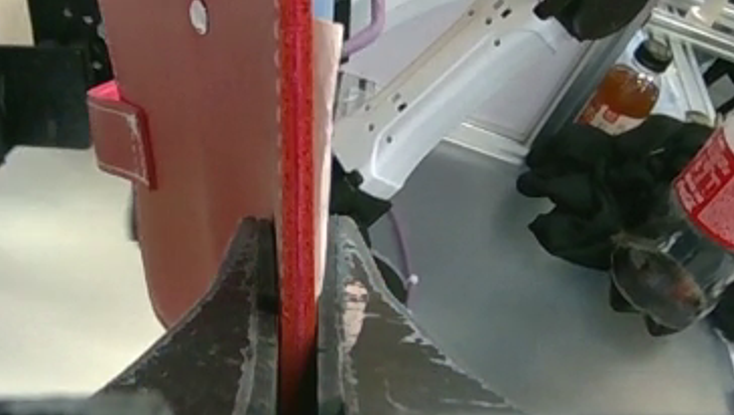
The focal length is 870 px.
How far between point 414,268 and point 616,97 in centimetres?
34.4

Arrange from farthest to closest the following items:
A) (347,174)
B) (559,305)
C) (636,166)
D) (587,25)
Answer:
(636,166) → (559,305) → (347,174) → (587,25)

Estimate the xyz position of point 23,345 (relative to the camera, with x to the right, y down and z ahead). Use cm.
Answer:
(-25.8, 10.3, 65.1)

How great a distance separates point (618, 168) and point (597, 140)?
1.51 inches

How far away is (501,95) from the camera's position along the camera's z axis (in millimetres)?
1012

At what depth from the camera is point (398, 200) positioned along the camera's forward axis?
2.978 ft

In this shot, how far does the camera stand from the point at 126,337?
2.254 feet

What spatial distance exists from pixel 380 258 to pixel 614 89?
366 millimetres

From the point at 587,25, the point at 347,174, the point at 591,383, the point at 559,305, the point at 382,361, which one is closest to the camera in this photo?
the point at 382,361

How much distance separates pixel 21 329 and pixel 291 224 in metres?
0.61

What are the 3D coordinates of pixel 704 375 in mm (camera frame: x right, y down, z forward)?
(333, 164, 905)

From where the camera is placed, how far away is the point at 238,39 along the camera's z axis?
13.2 cm

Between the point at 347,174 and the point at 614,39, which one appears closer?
the point at 347,174

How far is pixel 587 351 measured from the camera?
86.6cm

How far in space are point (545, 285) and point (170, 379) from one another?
2.787 feet

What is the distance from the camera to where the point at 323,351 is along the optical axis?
89 millimetres

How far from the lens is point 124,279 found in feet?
2.37

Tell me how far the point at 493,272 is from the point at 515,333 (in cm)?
6.9

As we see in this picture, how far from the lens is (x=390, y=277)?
2.725ft

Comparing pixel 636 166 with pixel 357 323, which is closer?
pixel 357 323

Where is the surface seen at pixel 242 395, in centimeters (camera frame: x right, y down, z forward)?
(-1.1, 1.6, 7.6)

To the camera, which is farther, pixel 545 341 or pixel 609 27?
pixel 545 341

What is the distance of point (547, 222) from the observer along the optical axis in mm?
936
